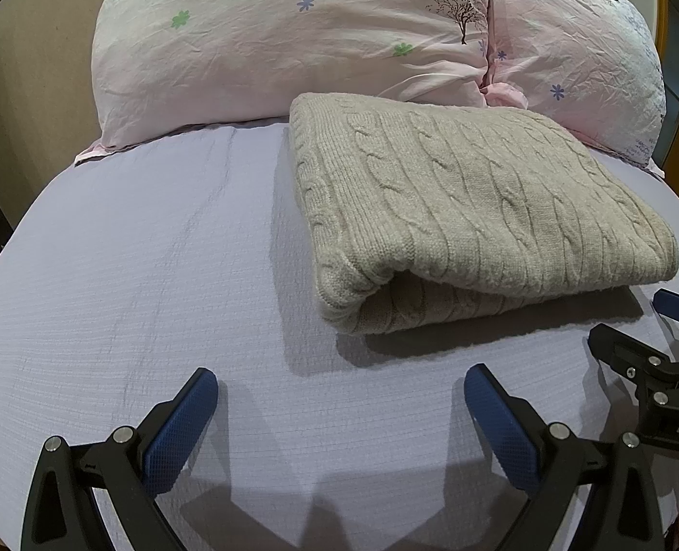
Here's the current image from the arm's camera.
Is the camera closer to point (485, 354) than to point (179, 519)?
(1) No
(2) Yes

(1)

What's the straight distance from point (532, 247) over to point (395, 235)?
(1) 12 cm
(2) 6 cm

(2)

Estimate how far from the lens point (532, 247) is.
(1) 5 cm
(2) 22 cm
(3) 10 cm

(3)

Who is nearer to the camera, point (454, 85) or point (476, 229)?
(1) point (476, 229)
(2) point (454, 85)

(1)

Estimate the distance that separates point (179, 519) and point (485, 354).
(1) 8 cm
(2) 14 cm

(2)

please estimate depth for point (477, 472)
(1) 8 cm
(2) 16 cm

(1)

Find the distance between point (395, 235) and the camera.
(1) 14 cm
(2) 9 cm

(2)

